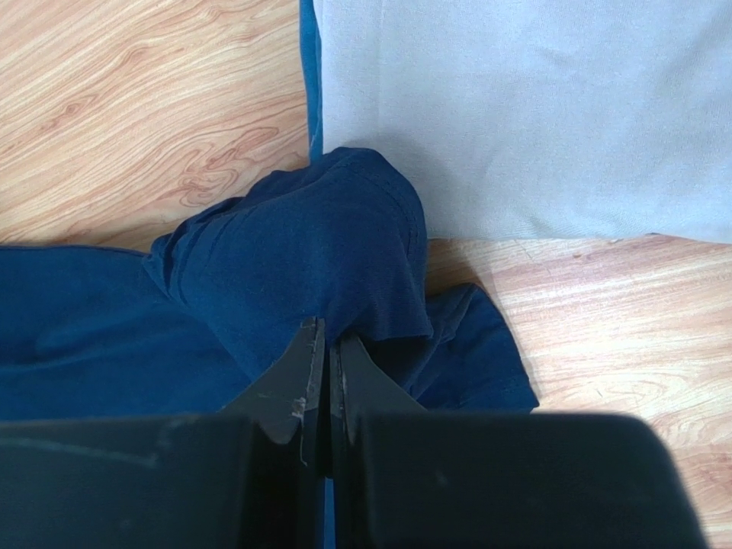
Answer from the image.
Operator: How far off is the spot at (12, 252) from whoever took this picture? [cm]
Robot: Approximately 35.1 centimeters
Operator: closer one? the spot at (184, 355) / the spot at (216, 81)
Robot: The spot at (216, 81)
Operator: Can you tell how far the spot at (636, 270) is from the camera? [cm]
Robot: Approximately 26.3 centimeters
Operator: what depth is the spot at (51, 97) at
[cm]
Robot: Approximately 31.5 centimeters
Operator: Tell me if the spot at (204, 130) is beyond 20 centimeters from the camera.
Robot: Yes
Operator: Say how far the spot at (12, 252) is from the spot at (636, 270). [cm]
Robot: Approximately 41.6 centimeters
Operator: what depth is the spot at (17, 148) at
[cm]
Robot: Approximately 33.2 centimeters
Operator: Estimate, in the real 3D scene, the distance from the spot at (216, 81) to the spot at (17, 148). [cm]
Robot: Approximately 16.8 centimeters
